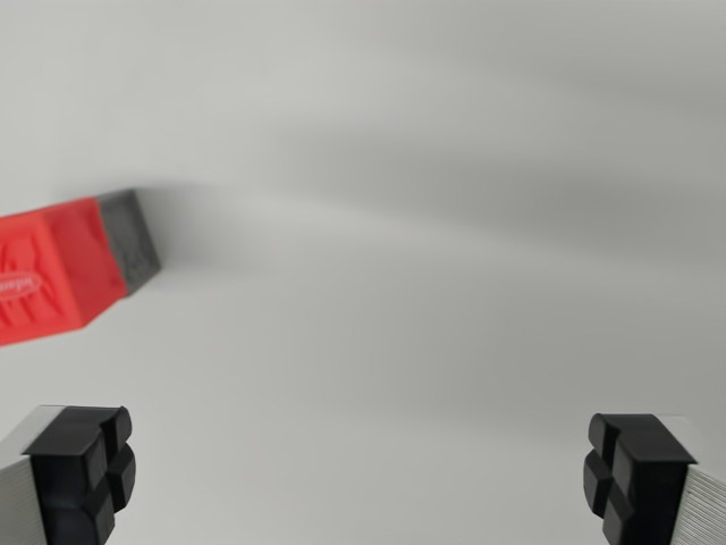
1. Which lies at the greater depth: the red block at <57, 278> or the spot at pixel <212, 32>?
the spot at pixel <212, 32>
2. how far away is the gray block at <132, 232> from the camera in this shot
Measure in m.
around 0.335m
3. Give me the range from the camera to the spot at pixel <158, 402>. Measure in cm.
around 38.8cm
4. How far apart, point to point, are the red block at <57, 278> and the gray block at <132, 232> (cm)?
around 8.5cm
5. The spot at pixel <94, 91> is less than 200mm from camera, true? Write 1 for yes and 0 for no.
0
